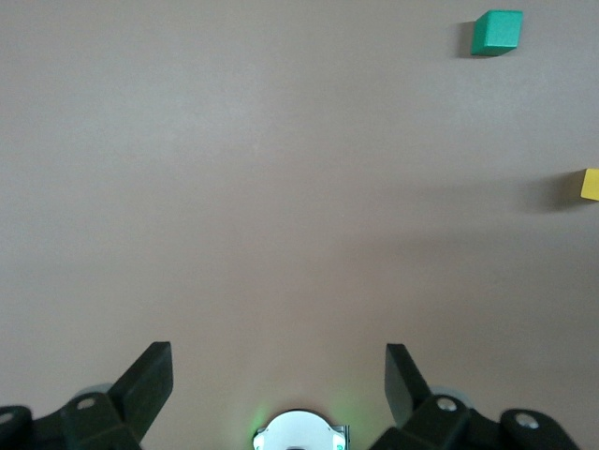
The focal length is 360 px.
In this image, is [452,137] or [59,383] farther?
[59,383]

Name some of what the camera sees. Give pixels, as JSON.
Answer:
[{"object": "yellow cube", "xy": [590, 185]}]

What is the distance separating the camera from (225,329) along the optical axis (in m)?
0.71

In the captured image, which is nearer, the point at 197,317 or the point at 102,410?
the point at 102,410

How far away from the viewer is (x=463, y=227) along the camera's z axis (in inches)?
25.37

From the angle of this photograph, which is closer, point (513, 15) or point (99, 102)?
point (513, 15)

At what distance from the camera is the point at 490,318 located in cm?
68.1

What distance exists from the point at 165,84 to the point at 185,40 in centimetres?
7.9

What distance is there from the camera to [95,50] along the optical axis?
0.60 metres

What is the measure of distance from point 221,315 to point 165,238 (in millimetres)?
182

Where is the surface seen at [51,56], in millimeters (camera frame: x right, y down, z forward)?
(-427, -292, 610)

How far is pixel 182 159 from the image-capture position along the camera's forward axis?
640mm

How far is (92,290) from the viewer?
2.317 ft

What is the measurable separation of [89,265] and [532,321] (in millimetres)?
850

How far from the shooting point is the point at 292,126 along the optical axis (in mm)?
618

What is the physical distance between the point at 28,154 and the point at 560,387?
1.10 m

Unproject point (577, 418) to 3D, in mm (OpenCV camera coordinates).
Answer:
(548, 378, 720)

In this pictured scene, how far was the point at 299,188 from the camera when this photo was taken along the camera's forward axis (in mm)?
643
